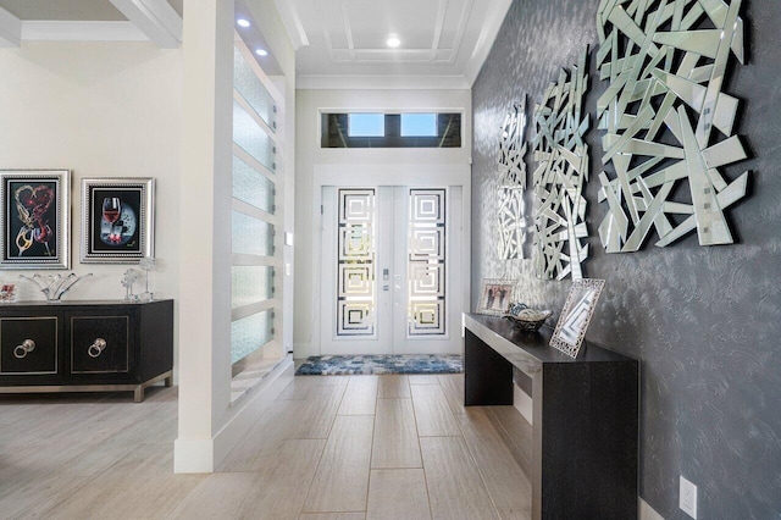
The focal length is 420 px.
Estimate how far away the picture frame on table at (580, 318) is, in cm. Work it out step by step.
Edges: (590, 278), (561, 352)
Actual size ≈ 35.7 cm
Size in pixels = √((590 - 561)² + (352 - 278)²) = 79 px
Depth = focal length · actual size / size in pixels = 420 · 35.7 / 79 = 189.8 cm
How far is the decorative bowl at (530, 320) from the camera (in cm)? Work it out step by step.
Edges: (504, 315), (549, 318)
Actual size ≈ 25.6 cm
Size in pixels = √((549 - 504)² + (318 - 315)²) = 45 px
Depth = focal length · actual size / size in pixels = 420 · 25.6 / 45 = 238.9 cm
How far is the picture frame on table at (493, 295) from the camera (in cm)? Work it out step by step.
Edges: (500, 278), (494, 315)
Actual size ≈ 29.3 cm
Size in pixels = √((500 - 494)² + (315 - 278)²) = 37 px
Depth = focal length · actual size / size in pixels = 420 · 29.3 / 37 = 332.6 cm
